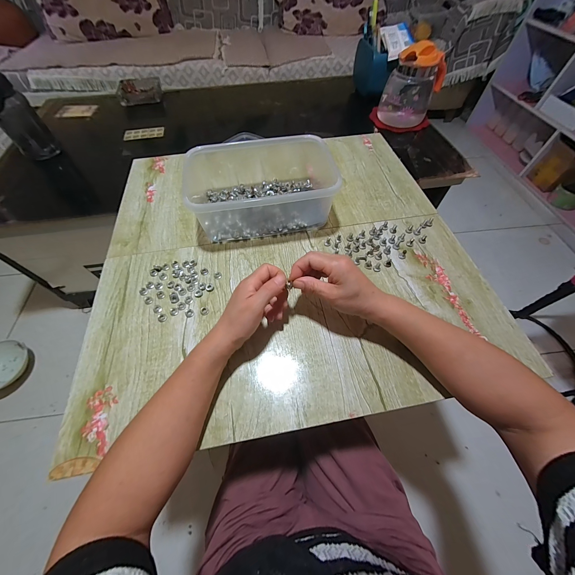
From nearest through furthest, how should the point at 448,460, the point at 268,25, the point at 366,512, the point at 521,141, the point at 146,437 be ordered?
1. the point at 146,437
2. the point at 366,512
3. the point at 448,460
4. the point at 521,141
5. the point at 268,25

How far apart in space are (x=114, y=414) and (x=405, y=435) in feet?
2.580

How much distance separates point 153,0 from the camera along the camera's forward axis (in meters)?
1.339

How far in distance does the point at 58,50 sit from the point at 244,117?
114.1cm

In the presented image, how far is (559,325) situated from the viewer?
40.73 inches

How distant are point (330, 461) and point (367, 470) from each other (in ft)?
0.195

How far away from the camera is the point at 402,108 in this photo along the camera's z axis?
0.742 metres

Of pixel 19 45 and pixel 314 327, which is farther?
pixel 19 45

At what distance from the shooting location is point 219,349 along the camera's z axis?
10.85 inches

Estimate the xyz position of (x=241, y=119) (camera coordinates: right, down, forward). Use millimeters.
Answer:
(-379, -1396, 2031)

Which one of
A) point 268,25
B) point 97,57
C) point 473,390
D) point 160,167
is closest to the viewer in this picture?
point 473,390

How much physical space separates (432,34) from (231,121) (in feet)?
4.693

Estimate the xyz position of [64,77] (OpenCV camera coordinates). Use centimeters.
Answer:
(-106.8, -100.4, 117.2)

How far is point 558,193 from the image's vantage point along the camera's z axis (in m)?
1.219

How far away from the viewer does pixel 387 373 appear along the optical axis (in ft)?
1.031

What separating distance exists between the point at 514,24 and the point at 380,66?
1.073 metres

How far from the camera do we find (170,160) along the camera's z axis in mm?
554

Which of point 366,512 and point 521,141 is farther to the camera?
point 521,141

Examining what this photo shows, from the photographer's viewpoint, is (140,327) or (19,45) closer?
(140,327)

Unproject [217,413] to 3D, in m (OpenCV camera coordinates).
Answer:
(-0.083, 0.150, 0.291)

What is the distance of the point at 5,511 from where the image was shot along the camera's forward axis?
64.8cm

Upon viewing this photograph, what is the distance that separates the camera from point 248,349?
0.332 meters

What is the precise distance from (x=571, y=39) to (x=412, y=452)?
5.729 feet
